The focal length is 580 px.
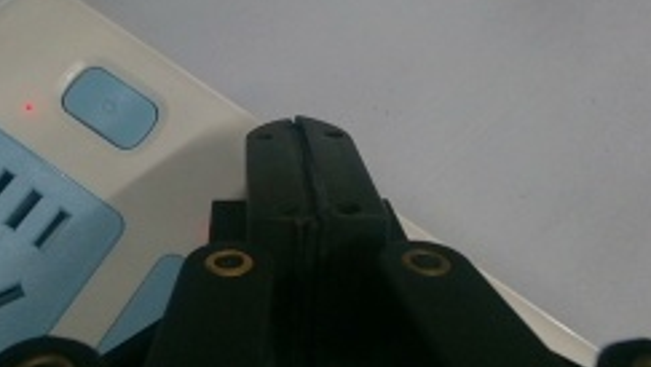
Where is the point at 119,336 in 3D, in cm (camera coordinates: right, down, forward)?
(-3.6, 2.6, 9.8)

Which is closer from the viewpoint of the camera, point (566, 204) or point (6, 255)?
point (6, 255)

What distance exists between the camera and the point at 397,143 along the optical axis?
154 mm

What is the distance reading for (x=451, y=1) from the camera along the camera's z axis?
17.1 cm

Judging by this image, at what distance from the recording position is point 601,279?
6.30 inches

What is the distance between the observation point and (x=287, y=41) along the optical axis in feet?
0.503

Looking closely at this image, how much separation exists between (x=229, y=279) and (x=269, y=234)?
1.2 centimetres

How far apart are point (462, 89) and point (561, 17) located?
0.044 meters

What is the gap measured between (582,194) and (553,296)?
0.030 m

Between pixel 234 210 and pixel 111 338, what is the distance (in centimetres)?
3.1

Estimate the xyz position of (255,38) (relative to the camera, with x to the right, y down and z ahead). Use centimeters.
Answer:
(-1.9, -3.9, 15.1)

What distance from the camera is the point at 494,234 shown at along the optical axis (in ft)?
0.508

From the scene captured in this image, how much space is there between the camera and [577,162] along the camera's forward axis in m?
0.168

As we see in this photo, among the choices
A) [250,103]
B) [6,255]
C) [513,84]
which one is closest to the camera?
[6,255]

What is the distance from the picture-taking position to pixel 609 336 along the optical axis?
0.156 meters

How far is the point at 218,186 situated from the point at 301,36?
62mm

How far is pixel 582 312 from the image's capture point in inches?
6.15

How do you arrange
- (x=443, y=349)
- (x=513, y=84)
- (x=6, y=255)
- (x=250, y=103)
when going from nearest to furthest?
(x=443, y=349) → (x=6, y=255) → (x=250, y=103) → (x=513, y=84)

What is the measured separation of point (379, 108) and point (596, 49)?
0.072 metres

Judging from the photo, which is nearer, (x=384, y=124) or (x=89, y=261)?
(x=89, y=261)

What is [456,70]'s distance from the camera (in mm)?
165

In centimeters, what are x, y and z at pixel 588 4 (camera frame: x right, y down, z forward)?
(7.9, -5.5, 18.5)

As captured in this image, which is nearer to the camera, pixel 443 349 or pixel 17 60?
pixel 443 349
